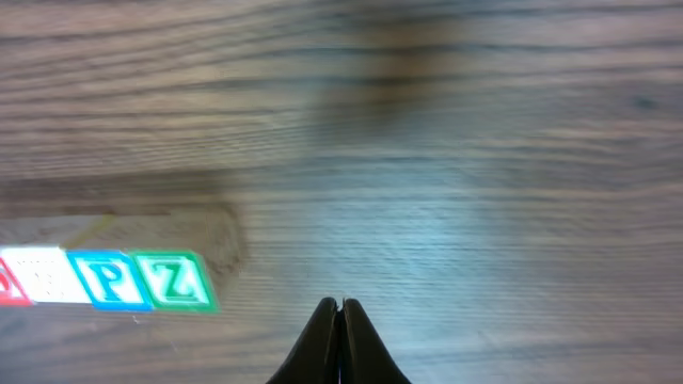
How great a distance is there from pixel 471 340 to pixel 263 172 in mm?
125

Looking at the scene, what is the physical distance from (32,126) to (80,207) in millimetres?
40

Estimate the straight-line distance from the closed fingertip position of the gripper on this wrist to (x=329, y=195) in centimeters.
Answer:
5.6

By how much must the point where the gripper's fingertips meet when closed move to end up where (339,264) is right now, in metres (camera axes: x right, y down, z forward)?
(0.001, -0.002, 0.060)

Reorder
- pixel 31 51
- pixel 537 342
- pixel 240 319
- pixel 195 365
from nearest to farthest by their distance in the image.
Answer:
pixel 31 51 < pixel 537 342 < pixel 240 319 < pixel 195 365

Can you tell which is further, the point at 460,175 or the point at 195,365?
the point at 195,365

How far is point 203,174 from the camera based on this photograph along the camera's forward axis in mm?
145

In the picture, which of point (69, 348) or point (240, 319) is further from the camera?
point (69, 348)

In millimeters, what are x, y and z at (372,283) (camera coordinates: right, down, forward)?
(16, 42, 157)

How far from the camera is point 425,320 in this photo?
16.2cm

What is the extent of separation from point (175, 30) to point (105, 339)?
19.3 centimetres

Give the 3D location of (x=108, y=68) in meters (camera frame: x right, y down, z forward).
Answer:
(-0.088, -0.046, 0.131)

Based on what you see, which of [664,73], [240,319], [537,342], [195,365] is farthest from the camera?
[195,365]

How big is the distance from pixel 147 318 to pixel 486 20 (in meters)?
0.217

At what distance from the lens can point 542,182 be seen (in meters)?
0.124

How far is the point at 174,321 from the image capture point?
0.630 ft

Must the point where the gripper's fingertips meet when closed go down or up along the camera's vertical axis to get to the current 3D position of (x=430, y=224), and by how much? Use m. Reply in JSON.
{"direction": "up", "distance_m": 0.021}

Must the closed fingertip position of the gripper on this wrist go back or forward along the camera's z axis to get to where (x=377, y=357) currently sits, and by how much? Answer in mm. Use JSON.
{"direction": "back", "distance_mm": 33}

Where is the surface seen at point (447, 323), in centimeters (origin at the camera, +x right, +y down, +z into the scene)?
(5.1, 6.2, 16.1)

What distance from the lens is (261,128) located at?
13.2cm

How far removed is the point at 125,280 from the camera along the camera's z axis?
136 mm

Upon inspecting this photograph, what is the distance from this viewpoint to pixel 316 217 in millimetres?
146

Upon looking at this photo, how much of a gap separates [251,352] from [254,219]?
0.295 ft

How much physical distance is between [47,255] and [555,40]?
20.0 cm

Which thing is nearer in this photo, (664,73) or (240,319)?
(664,73)

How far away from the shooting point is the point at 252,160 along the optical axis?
0.139 meters

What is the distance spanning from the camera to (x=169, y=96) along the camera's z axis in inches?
5.20
